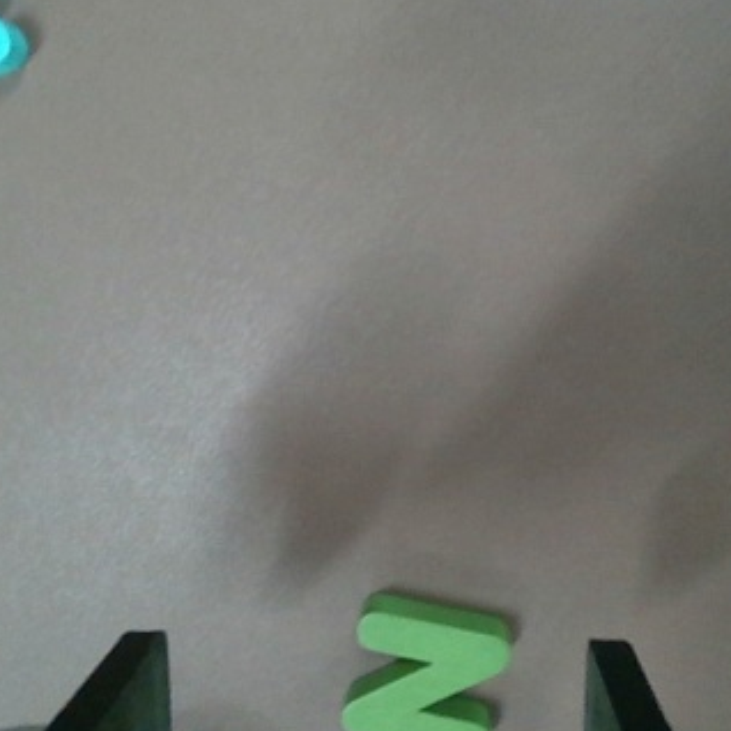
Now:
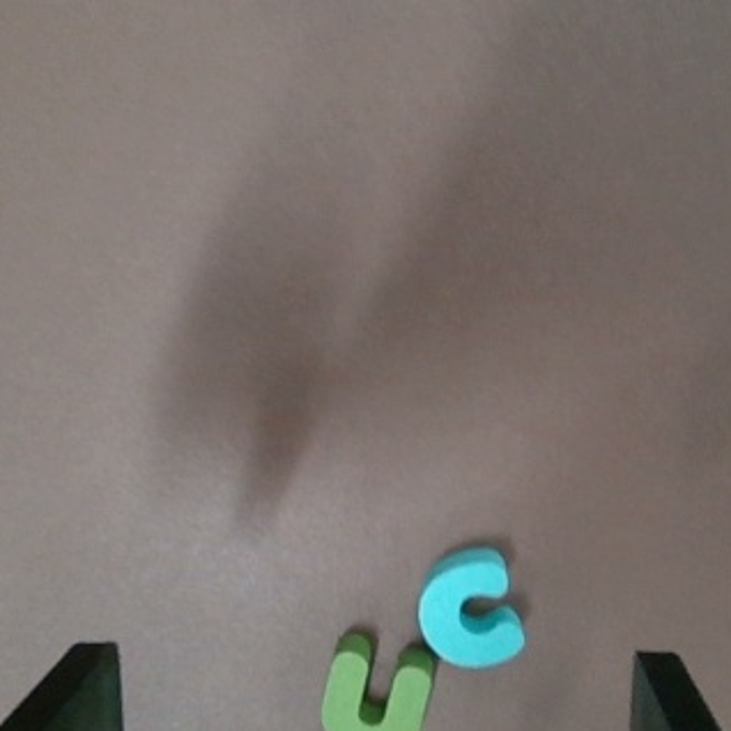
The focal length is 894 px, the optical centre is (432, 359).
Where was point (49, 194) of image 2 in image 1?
out of view
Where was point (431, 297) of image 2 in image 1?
out of view
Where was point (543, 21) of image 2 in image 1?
out of view
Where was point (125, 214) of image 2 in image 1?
out of view
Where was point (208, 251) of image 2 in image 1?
out of view
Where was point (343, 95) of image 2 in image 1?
out of view
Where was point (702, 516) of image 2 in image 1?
out of view
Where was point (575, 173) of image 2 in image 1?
out of view
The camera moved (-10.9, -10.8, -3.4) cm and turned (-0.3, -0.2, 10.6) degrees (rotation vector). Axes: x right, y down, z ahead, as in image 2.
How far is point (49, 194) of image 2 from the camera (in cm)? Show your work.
Match in image 1: out of view, so can't triangulate
Depth by eye ≈ 19.3 cm
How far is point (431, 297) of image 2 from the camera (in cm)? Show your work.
Match in image 1: out of view, so can't triangulate
Depth by eye ≈ 19.5 cm
